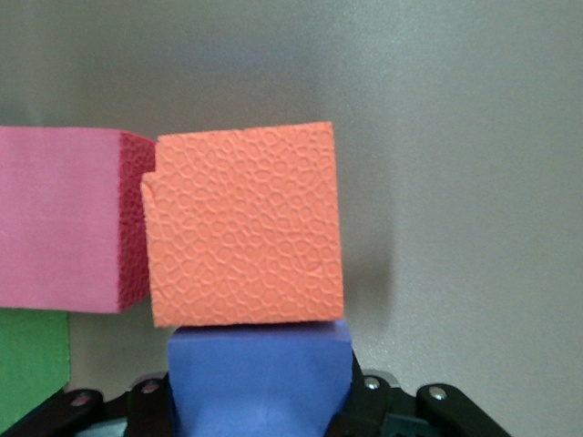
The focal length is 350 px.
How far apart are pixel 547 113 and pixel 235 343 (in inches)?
6.48

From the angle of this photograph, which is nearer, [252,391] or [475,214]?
[252,391]

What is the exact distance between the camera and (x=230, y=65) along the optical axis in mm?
165

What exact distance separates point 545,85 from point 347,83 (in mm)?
88

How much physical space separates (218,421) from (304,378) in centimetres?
3.0

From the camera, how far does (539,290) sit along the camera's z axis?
16.0 centimetres

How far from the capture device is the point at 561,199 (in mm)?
158

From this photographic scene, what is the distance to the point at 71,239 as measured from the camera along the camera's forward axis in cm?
11.1

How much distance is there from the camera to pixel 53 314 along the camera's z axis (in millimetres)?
166

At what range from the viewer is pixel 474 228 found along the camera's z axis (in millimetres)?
161

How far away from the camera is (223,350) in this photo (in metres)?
0.105

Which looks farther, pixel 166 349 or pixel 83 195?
pixel 166 349

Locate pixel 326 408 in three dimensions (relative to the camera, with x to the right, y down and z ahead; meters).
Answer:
(0.010, 0.058, 0.107)

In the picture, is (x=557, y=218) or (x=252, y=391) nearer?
(x=252, y=391)

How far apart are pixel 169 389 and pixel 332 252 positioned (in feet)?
0.218

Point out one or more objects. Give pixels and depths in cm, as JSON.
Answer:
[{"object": "red block", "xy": [65, 218], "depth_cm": 11.1}, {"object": "orange block", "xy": [243, 236], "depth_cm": 10.4}, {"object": "purple block", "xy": [259, 377], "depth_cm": 10.6}]

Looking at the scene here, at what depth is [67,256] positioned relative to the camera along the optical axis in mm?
112

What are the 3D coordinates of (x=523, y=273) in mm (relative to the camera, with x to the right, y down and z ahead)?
(105, 25, 160)
